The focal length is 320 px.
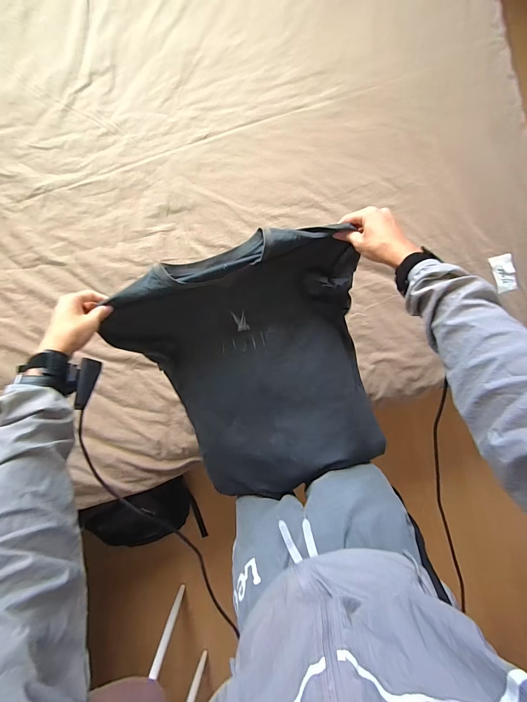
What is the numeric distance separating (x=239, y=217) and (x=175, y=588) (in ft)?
4.977

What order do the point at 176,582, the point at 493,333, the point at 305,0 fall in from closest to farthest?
1. the point at 493,333
2. the point at 305,0
3. the point at 176,582

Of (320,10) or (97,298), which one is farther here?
(320,10)

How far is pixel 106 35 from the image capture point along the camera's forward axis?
0.798m

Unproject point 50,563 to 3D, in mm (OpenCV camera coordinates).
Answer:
(-203, 203, 308)

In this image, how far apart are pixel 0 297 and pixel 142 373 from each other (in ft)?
1.288

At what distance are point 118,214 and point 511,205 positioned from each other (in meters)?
1.023

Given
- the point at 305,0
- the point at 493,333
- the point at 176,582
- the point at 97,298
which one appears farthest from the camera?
the point at 176,582

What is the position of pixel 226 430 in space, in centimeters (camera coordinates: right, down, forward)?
(-8.5, 18.5, 74.8)

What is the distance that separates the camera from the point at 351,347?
714mm

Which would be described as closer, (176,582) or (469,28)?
(469,28)

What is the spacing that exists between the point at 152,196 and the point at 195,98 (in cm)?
26.5

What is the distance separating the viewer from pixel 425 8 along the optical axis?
786 mm

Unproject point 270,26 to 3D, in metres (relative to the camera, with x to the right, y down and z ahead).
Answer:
(0.016, -0.790, 0.788)

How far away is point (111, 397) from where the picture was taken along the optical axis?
83.4 centimetres

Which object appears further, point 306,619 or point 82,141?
point 82,141

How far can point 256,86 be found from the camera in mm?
803

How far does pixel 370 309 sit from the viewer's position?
846 millimetres

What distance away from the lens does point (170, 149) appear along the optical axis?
81.8 cm

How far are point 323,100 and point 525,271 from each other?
0.679 meters

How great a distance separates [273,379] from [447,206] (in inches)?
24.80

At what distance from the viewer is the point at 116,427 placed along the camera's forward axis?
83.7cm

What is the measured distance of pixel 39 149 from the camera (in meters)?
0.791
